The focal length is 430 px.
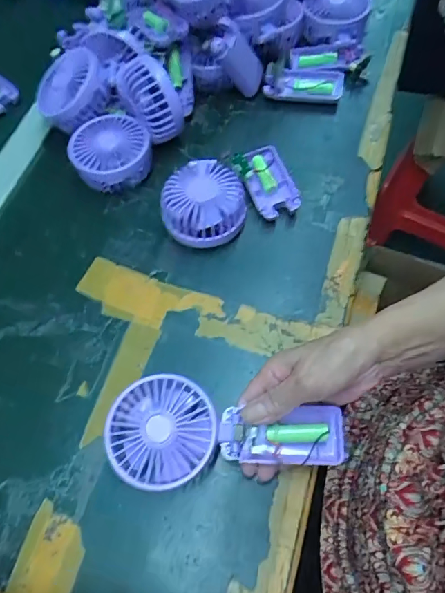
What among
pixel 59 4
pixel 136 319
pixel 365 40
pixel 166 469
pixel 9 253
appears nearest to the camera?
pixel 166 469

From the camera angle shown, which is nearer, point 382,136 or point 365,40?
point 382,136

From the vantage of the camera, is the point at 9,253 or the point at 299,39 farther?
the point at 299,39

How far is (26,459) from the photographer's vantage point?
0.363 metres

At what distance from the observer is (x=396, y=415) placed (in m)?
0.403

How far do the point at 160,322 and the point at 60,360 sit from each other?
0.101m

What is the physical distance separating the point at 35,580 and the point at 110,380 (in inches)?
6.49

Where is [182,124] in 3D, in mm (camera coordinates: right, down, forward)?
(-48, -207, 528)

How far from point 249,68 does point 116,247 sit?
0.917 ft

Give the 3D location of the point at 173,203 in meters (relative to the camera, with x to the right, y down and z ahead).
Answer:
(-0.050, -0.093, 0.437)

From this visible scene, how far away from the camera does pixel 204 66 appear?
20.81 inches

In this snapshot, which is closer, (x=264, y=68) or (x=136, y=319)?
(x=136, y=319)

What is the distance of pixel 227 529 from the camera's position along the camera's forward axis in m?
0.330

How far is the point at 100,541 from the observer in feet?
1.086

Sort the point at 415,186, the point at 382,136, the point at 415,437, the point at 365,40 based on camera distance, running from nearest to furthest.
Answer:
the point at 415,437
the point at 382,136
the point at 365,40
the point at 415,186

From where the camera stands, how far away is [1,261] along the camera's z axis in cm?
46.5

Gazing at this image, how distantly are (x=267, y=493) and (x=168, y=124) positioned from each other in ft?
1.325

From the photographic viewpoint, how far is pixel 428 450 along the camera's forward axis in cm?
34.3

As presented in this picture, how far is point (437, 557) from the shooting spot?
11.01 inches

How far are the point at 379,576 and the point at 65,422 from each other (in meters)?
0.292

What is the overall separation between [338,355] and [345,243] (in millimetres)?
181

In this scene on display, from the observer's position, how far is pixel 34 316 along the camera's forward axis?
432mm

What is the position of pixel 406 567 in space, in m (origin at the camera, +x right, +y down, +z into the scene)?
(0.134, 0.196, 0.300)
